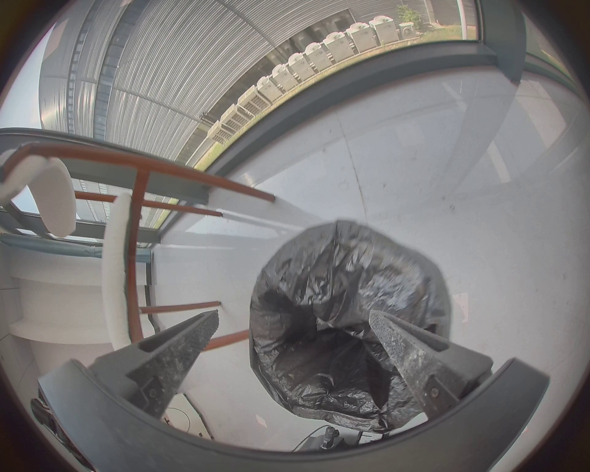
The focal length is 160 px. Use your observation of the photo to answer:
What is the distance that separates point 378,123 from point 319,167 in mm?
210

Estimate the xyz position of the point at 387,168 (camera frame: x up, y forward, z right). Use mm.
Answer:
(165, 336, 227)

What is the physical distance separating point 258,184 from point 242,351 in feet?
2.313

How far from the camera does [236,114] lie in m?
0.507

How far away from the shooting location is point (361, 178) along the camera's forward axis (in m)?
0.374

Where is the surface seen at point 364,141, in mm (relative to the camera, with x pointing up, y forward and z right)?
(256, 371, 189)

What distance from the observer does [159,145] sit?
54.4cm

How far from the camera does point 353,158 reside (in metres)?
0.388

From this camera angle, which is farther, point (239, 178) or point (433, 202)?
point (239, 178)

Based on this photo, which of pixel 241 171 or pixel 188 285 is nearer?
pixel 241 171

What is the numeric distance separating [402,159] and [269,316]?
0.431 m

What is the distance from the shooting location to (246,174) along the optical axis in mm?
648

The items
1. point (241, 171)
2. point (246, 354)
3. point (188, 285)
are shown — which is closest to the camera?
point (246, 354)

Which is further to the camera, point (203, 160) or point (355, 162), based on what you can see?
point (203, 160)

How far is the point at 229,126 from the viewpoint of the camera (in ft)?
1.824

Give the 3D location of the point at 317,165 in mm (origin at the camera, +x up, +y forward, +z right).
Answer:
(212, 451, 69)

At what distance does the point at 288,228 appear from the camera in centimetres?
49.5

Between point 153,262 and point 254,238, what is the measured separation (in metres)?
2.545

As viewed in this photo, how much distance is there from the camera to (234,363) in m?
0.612

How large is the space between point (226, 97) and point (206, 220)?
637mm

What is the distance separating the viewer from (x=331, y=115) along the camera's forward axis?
433mm

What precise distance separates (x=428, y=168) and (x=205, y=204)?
3.300ft

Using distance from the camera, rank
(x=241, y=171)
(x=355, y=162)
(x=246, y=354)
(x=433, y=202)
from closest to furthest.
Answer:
(x=433, y=202), (x=355, y=162), (x=246, y=354), (x=241, y=171)
